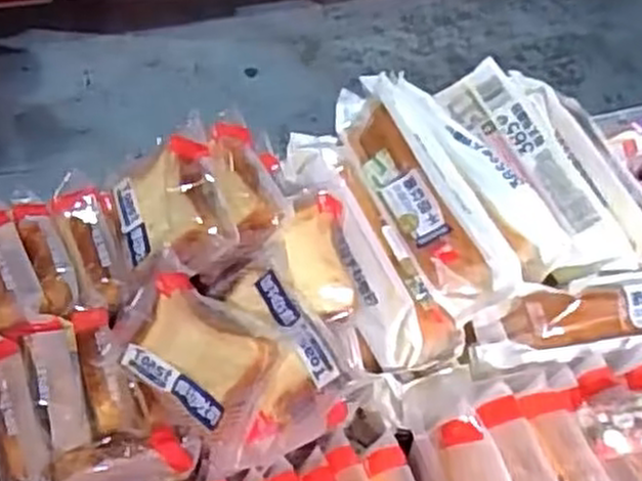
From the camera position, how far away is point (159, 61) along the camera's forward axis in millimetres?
1789

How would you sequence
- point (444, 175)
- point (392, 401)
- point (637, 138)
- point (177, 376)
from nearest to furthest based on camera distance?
point (177, 376) < point (392, 401) < point (444, 175) < point (637, 138)

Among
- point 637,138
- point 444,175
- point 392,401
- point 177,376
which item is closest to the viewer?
point 177,376

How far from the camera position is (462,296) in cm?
68.4

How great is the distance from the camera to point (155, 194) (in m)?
0.66

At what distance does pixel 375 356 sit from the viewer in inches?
26.45

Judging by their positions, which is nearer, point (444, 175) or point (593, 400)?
point (593, 400)

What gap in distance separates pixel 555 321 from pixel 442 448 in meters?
0.15

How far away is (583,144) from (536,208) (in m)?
0.14

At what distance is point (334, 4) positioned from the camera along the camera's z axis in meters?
2.02

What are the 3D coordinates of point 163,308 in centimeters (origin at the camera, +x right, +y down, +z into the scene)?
(-12.2, 5.2, 59.3)

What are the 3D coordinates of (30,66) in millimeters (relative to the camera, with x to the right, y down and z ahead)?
(-676, -408, 1727)

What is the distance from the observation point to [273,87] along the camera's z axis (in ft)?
6.15

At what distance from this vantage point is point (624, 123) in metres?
0.93

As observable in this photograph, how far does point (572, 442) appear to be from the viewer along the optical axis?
59.9cm

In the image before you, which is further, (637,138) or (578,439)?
(637,138)

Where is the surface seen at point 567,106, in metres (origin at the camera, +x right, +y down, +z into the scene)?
(0.240, -0.135, 0.841)

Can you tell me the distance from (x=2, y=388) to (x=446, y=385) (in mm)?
346

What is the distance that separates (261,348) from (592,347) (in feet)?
0.87

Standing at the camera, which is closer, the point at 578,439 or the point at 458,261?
the point at 578,439

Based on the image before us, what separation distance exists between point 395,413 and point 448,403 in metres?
0.05

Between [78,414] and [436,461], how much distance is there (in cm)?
26.7

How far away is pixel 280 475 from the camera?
0.62m
